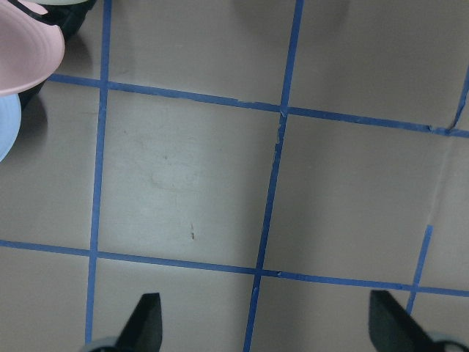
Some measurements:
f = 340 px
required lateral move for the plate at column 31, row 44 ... Left
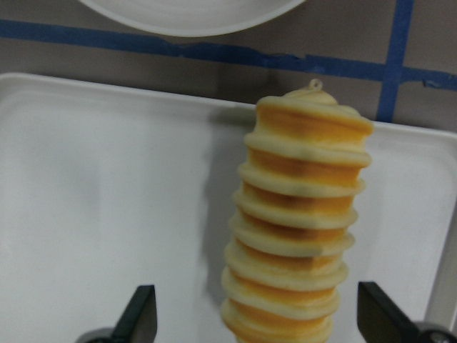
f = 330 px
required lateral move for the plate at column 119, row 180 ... Left
